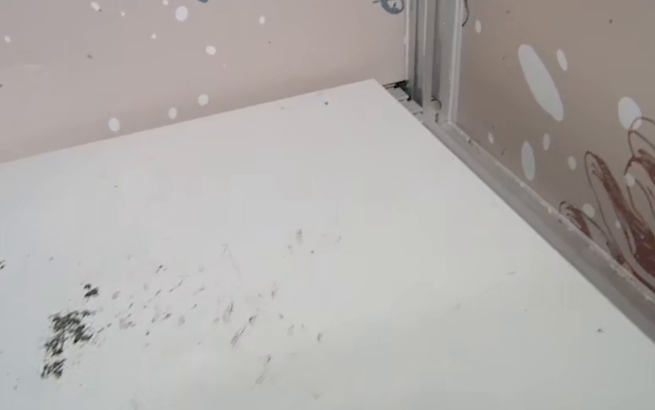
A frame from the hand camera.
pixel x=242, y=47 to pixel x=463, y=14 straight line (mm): 196
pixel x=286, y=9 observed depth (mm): 513
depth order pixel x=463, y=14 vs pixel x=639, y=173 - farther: pixel x=463, y=14
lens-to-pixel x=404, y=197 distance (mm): 395
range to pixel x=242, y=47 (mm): 515
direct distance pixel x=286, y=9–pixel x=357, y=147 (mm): 144
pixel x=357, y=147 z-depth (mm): 451
